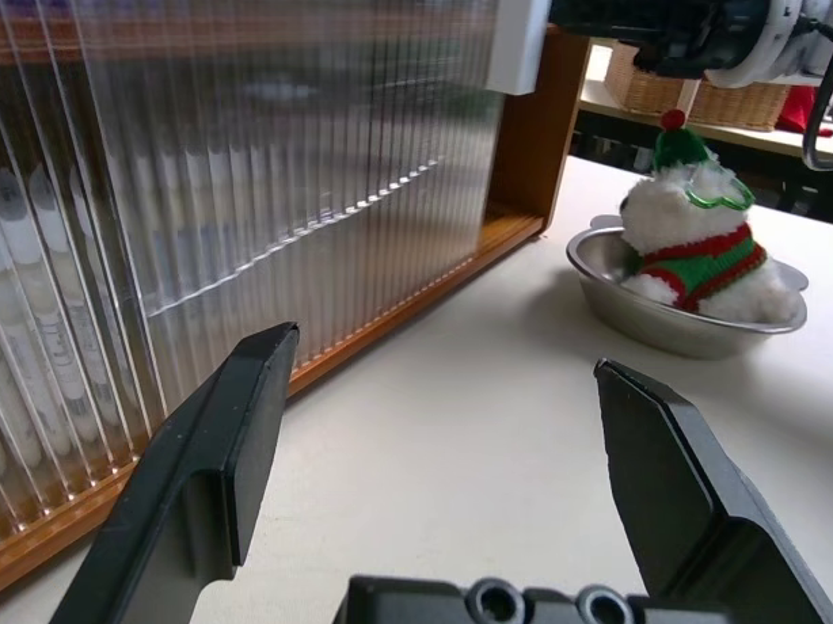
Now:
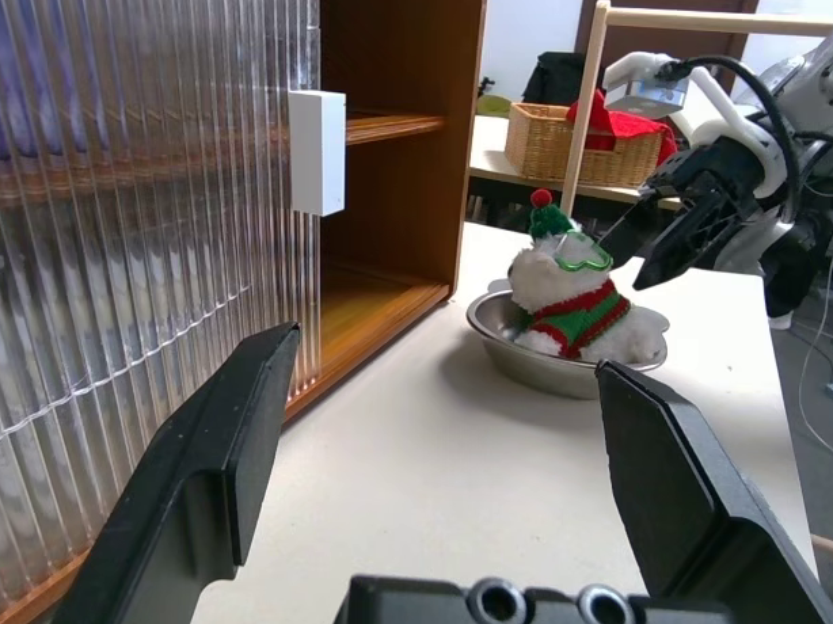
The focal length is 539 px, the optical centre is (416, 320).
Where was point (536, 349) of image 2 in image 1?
[647, 295]
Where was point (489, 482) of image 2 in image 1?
[583, 439]
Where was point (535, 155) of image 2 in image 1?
[641, 85]
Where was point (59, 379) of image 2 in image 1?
[124, 273]
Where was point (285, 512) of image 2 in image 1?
[357, 445]
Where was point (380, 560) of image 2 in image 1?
[459, 511]
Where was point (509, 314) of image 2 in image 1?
[616, 253]
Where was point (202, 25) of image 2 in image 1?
out of view
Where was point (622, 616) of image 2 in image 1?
on the gripper
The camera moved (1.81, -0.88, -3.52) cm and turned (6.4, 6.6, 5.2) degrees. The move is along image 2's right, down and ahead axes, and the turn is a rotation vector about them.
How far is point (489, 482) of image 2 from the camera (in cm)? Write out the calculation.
In image 1: (583, 439)
Lens distortion: small
With the camera's turn undone = (583, 439) rotated by (-6.4, -6.6, -5.2) degrees = (534, 486)
Parallax in x = 534 − 489 = 45 px
Pixels from centre = 534 − 416 = 118 px
Depth = (focal length × move right − pixels from centre × move ahead) ÷ parallax = (539 × 1.81 − 118 × (-3.52)) ÷ 45 = (975.59 − (-415.36)) ÷ 45 = 1390.95 ÷ 45 = 30.9 cm
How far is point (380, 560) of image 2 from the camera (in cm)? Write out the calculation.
In image 1: (459, 511)
Lens distortion: small
With the camera's turn undone = (459, 511) rotated by (-6.4, -6.6, -5.2) degrees = (418, 579)
Parallax in x = 418 − 380 = 38 px
Pixels from centre = 418 − 416 = 2 px
Depth = (focal length × move right − pixels from centre × move ahead) ÷ parallax = (539 × 1.81 − 2 × (-3.52)) ÷ 38 = (975.59 − (-7.04)) ÷ 38 = 982.63 ÷ 38 = 25.9 cm
